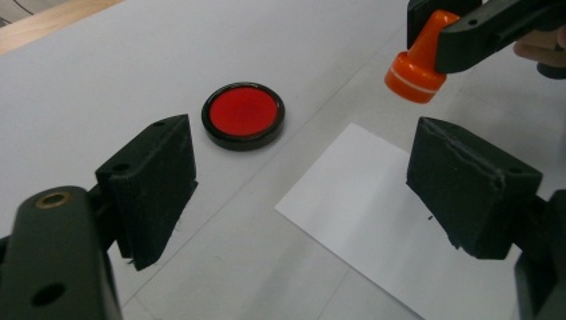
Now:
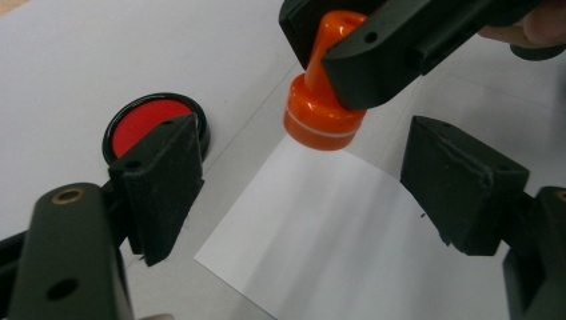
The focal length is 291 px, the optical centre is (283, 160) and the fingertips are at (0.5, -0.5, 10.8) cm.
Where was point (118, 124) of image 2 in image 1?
[210, 107]
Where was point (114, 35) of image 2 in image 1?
[198, 35]
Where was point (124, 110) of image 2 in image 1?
[215, 94]
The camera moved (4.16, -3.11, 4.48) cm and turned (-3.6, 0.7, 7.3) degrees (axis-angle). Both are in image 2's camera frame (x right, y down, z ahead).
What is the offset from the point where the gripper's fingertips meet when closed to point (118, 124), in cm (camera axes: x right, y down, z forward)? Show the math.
In image 1: (210, 107)
Lens distortion: small
Without the rotation = (210, 107) rotated by (3.6, -0.7, -7.3) degrees = (198, 98)
Parallax in x = 198 - 118 = 80 px
Pixels from centre = 198 - 283 = -85 px
Depth = (focal length · move right - pixels from centre · move ahead) / parallax = (291 · 4.16 - (-85) · 4.48) / 80 = (1210.56 - (-380.8)) / 80 = 1591.36 / 80 = 19.9 cm
Right of the camera = (x - centre x) · depth / focal length = (118 - 283) · 19.9 / 291 = -11.3 cm
Down from the camera = (y - centre y) · depth / focal length = (124 - 160) · 19.9 / 291 = -2.5 cm
From the fingertips = (right, down, depth) - fingertips = (-11.3, -2.5, 19.9) - (0.5, -0.5, 10.8) = (-11.8, -2.0, 9.1) cm
Between the fingers? no
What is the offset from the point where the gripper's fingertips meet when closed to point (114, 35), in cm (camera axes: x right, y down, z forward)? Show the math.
In image 1: (198, 35)
Lens distortion: small
Without the rotation = (198, 35) rotated by (3.6, -0.7, -7.3) degrees = (175, 25)
Parallax in x = 175 - 114 = 61 px
Pixels from centre = 175 - 283 = -108 px
Depth = (focal length · move right - pixels from centre · move ahead) / parallax = (291 · 4.16 - (-108) · 4.48) / 61 = (1210.56 - (-483.84)) / 61 = 1694.4 / 61 = 27.8 cm
Right of the camera ≈ -16.4 cm
Down from the camera ≈ -12.1 cm
From the fingertips = (right, down, depth) - fingertips = (-16.4, -12.1, 27.8) - (0.5, -0.5, 10.8) = (-16.9, -11.6, 17.0) cm
Between the fingers? no
